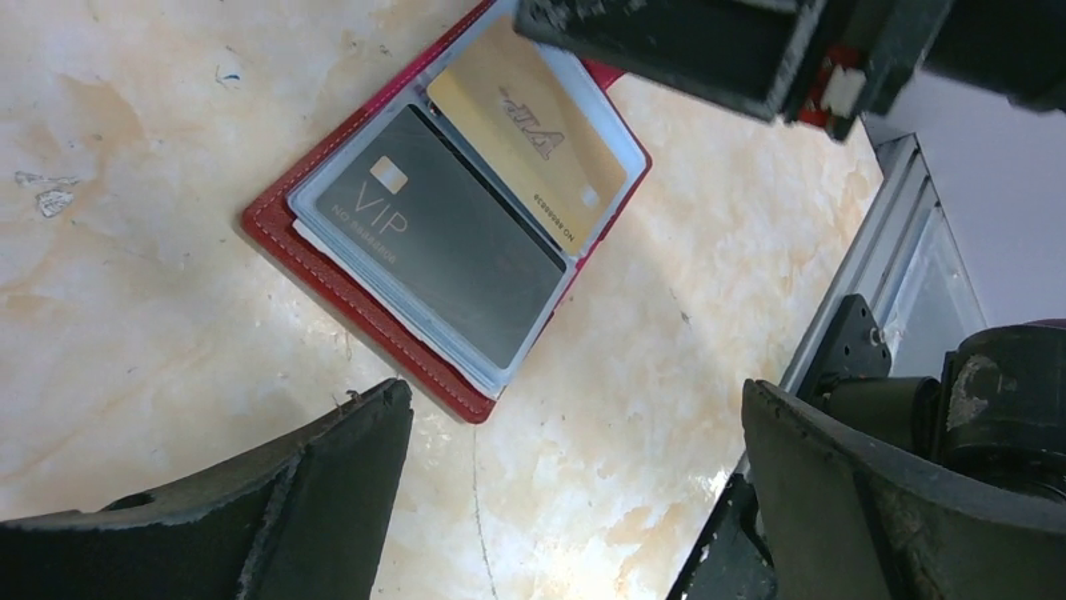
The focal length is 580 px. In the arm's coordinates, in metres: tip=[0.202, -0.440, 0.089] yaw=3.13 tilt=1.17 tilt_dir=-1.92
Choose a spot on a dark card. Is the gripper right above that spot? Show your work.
Dark card: pixel (413, 206)
Going straight down, the gripper lands at: (453, 403)
Error right in the image ≈ -0.023 m
Error up in the image ≈ 0.066 m
Image right, in the arm's axes = (cos(yaw), sin(yaw)) = (cos(3.13), sin(3.13)) = (-1.000, 0.012)
Image up, in the arm's axes = (-sin(yaw), cos(yaw)) = (-0.012, -1.000)
Move = error right · image right + error up · image up = -0.023 · (-1.000, 0.012) + 0.066 · (-0.012, -1.000) = (0.022, -0.066) m
Goal = tip + move = (0.202, -0.440) + (0.022, -0.066) = (0.224, -0.506) m
Length of the move = √(0.022² + (-0.066)²) = 0.070 m
Lined up (within 0.02 m)? 0.070 ≥ 0.02, so no
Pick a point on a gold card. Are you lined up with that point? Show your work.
Gold card: pixel (496, 92)
Going straight down, the gripper lands at: (453, 403)
Error right in the image ≈ 0.007 m
Error up in the image ≈ 0.118 m
Image right, in the arm's axes = (cos(yaw), sin(yaw)) = (cos(3.13), sin(3.13)) = (-1.000, 0.012)
Image up, in the arm's axes = (-sin(yaw), cos(yaw)) = (-0.012, -1.000)
Move = error right · image right + error up · image up = 0.007 · (-1.000, 0.012) + 0.118 · (-0.012, -1.000) = (-0.008, -0.118) m
Goal = tip + move = (0.202, -0.440) + (-0.008, -0.118) = (0.194, -0.558) m
Length of the move = √((-0.008)² + (-0.118)²) = 0.118 m
Lined up (within 0.02 m)? 0.118 ≥ 0.02, so no
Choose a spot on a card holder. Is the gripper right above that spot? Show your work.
Card holder: pixel (268, 216)
Going straight down, the gripper lands at: (453, 403)
Error right in the image ≈ -0.066 m
Error up in the image ≈ 0.053 m
Image right, in the arm's axes = (cos(yaw), sin(yaw)) = (cos(3.13), sin(3.13)) = (-1.000, 0.012)
Image up, in the arm's axes = (-sin(yaw), cos(yaw)) = (-0.012, -1.000)
Move = error right · image right + error up · image up = -0.066 · (-1.000, 0.012) + 0.053 · (-0.012, -1.000) = (0.065, -0.054) m
Goal = tip + move = (0.202, -0.440) + (0.065, -0.054) = (0.267, -0.494) m
Length of the move = √(0.065² + (-0.054)²) = 0.085 m
Lined up (within 0.02 m)? 0.085 ≥ 0.02, so no
